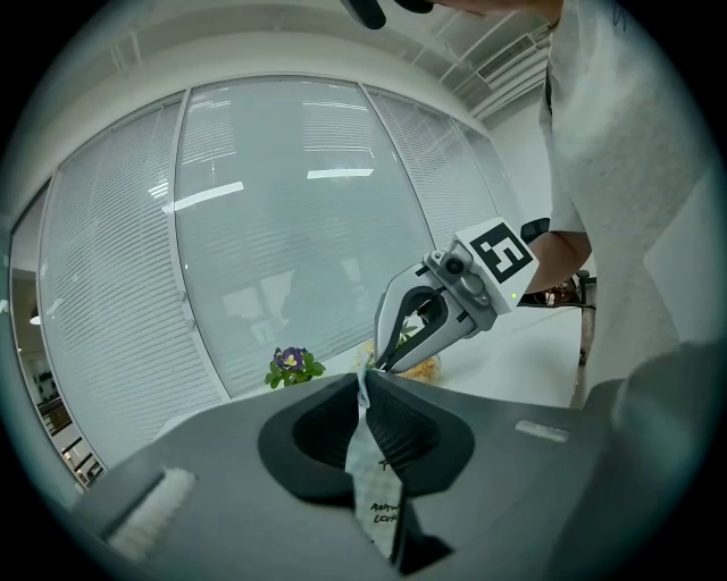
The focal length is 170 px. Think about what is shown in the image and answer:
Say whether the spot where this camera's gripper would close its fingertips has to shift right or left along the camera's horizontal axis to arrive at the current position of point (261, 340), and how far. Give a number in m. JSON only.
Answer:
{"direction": "left", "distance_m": 0.347}

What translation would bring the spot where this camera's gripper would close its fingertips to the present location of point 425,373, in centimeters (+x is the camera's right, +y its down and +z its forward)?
(11.7, 11.7, 20.8)

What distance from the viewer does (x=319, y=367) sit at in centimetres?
34.3

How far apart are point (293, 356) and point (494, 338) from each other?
1.574 feet

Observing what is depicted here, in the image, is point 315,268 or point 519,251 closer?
point 519,251

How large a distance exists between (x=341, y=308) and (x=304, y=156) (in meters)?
0.66

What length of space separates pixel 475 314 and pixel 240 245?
65.1cm

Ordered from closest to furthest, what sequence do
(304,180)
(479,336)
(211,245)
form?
(479,336)
(211,245)
(304,180)

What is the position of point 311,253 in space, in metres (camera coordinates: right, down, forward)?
(-0.187, -0.134, 0.593)

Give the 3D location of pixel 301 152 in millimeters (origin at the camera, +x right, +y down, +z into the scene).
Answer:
(-263, -586, 585)

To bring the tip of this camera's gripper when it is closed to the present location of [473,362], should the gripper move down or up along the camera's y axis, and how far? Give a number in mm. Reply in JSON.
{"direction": "down", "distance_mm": 103}

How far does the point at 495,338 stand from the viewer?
36.3 cm

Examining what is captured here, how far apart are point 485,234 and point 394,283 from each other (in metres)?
0.11

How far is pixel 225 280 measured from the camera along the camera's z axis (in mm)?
470

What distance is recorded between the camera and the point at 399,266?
2.456 ft

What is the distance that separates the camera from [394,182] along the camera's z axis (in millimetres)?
773

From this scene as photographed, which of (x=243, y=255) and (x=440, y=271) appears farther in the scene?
(x=243, y=255)

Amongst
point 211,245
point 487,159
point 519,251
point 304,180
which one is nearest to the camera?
point 519,251

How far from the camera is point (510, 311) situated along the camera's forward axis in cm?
13.0

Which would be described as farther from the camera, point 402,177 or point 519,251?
point 402,177

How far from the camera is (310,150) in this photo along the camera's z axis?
60.2cm

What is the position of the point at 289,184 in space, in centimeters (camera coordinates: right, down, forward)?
(-28.6, -40.8, 56.4)

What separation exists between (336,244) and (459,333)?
1.843 ft

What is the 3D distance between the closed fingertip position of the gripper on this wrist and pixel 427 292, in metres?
0.10

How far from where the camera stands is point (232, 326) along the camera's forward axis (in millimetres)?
472

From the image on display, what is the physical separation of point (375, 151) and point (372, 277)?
66.8cm

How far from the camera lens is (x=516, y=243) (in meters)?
0.14
